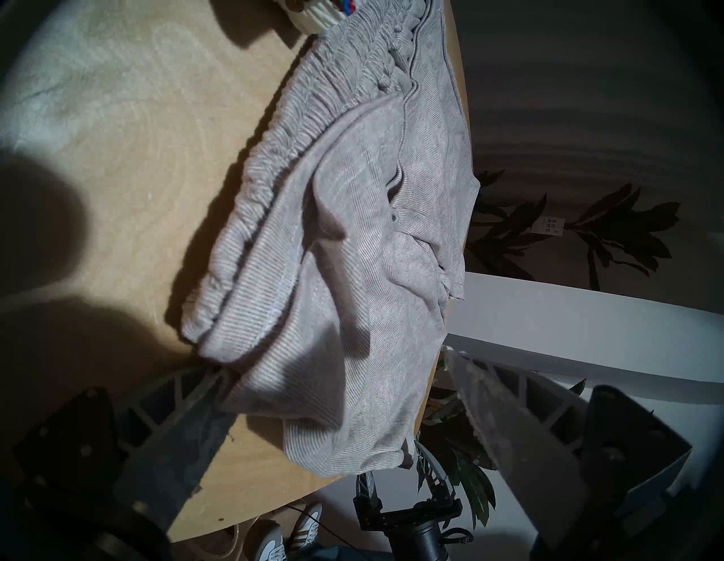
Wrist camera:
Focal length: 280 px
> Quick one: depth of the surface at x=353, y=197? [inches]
I'd say 5.4 inches.
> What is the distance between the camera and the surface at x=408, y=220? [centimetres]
It's 22.7 centimetres away.
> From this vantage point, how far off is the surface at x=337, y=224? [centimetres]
Approximately 12.5 centimetres.
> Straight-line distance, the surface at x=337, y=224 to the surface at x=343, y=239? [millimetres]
Around 7 millimetres, point to point.
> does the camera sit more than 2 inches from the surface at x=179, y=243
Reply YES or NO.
YES
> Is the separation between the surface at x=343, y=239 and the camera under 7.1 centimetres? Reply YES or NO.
NO
